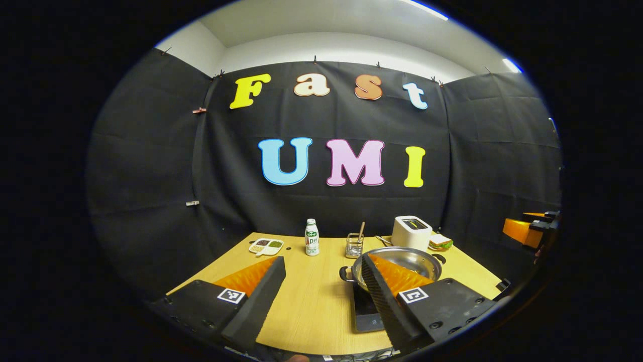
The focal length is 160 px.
What's the distance to pixel x=194, y=119 from the camera position? 74.0 cm
what depth is pixel x=358, y=151 at 91.2 cm
camera distance: pixel x=193, y=244 less than pixel x=435, y=191? yes
What's the camera's distance to pixel x=275, y=147? 90.7 cm
Find the real distance, not the image one, between pixel x=275, y=147 and pixel x=358, y=151. 49.2 cm
Tell me if pixel x=407, y=289 is farther away than pixel x=263, y=131. no
Any idea how far pixel x=435, y=191 is from pixel x=194, y=119? 174.4 cm
